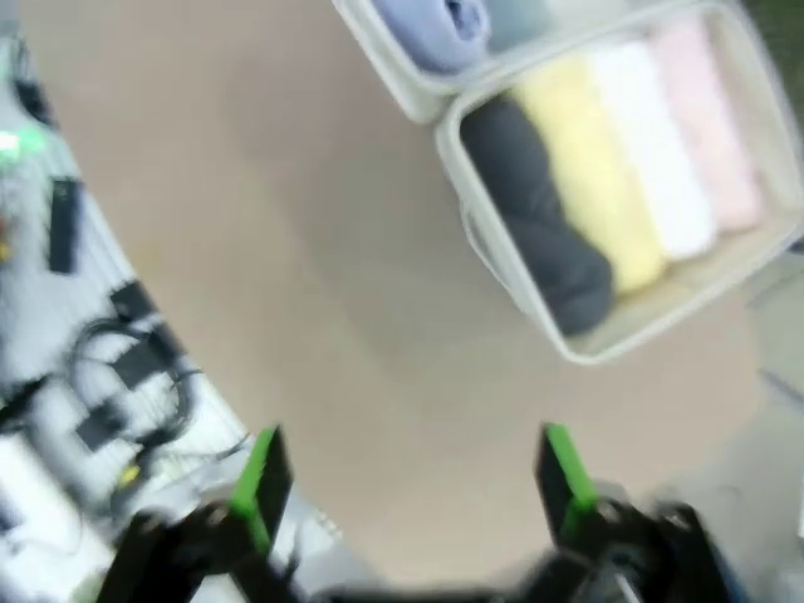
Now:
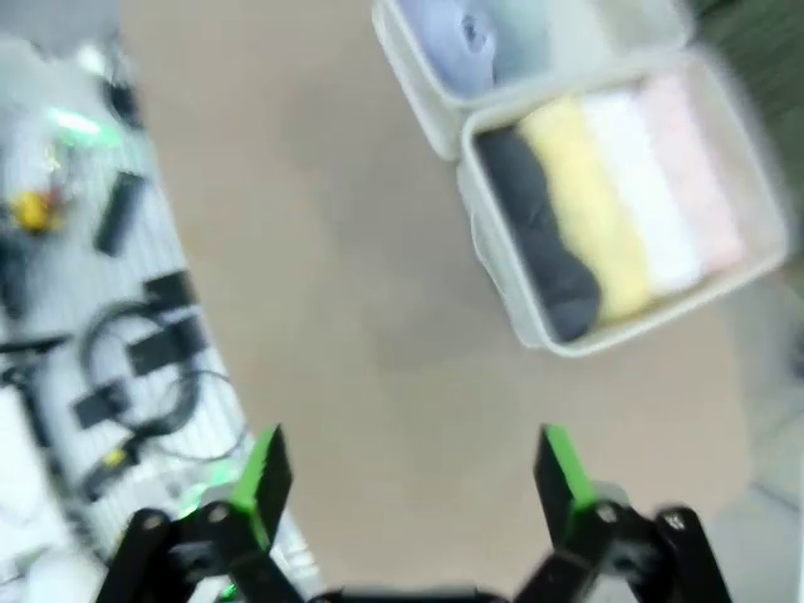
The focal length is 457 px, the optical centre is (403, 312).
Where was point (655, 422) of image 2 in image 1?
[663, 374]
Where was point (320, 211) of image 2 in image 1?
[282, 209]
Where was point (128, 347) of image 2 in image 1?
[111, 363]
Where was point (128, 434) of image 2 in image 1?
[135, 447]
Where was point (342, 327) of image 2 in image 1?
[331, 330]
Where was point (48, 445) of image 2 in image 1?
[60, 474]
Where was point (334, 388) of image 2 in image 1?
[335, 392]
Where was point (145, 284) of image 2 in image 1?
[109, 297]
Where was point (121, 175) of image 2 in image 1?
[54, 183]
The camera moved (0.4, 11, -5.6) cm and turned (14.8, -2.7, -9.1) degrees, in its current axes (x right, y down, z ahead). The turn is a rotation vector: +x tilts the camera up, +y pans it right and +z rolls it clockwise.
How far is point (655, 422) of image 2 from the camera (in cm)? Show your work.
Same point in image 1: (663, 374)
Lens distortion: too large to triangulate
Depth ~ 48.7 cm
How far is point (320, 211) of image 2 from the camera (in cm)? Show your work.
Same point in image 1: (282, 209)
Lens distortion: small
Corrected for the turn = (282, 209) rotated by (-14.8, 2.7, 9.1) degrees = (316, 313)
Disparity in y = 313 - 211 = 102 px
Pixels from centre = 313 - 312 = 1 px
Depth = (focal length * move down - pixels from centre * move ahead) / disparity = (457 * 11 - 1 * (-5.6)) / 102 = (5027 - (-5.6)) / 102 = 5032.6 / 102 = 49.3 cm
